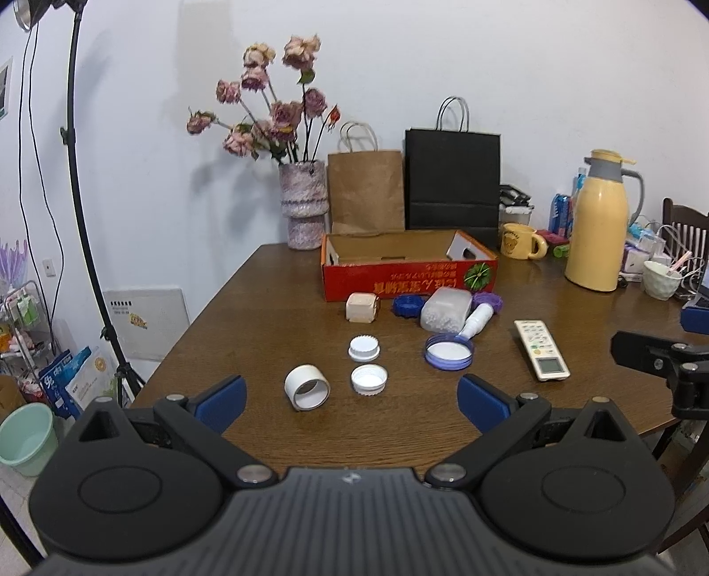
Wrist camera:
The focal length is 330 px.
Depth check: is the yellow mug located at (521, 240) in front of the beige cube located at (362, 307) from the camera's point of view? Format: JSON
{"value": false}

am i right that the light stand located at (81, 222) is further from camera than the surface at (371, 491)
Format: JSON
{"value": true}

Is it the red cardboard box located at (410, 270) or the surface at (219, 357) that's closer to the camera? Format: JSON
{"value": "surface at (219, 357)"}

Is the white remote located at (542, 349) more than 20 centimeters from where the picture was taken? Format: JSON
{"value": true}

